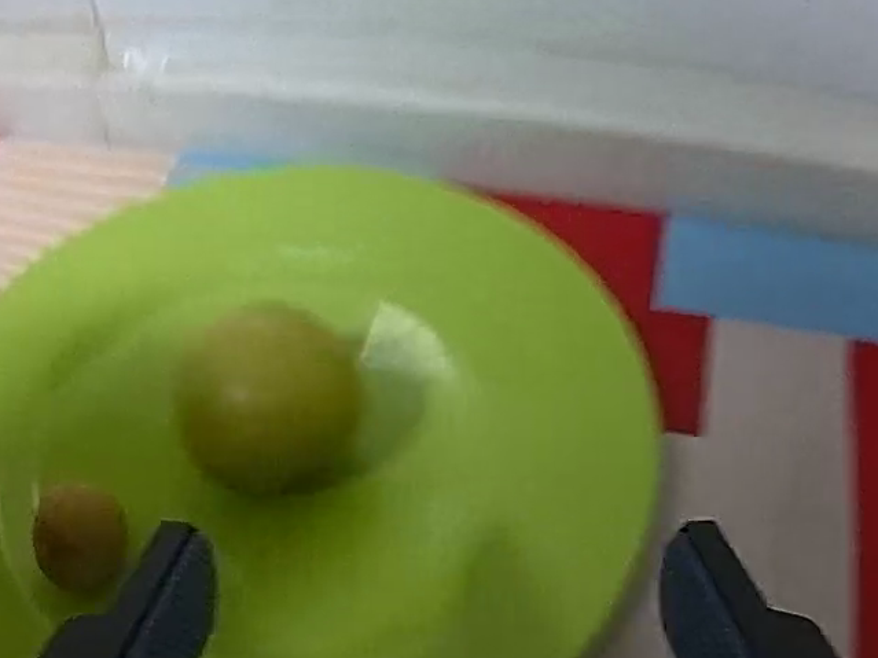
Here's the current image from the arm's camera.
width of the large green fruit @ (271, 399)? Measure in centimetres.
around 5.0 centimetres
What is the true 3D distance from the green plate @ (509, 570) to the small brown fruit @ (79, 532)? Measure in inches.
around 4.2 inches
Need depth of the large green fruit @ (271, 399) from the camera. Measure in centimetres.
around 20.9 centimetres
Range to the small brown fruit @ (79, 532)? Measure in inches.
around 7.6 inches
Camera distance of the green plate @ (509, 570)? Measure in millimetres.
around 196 millimetres
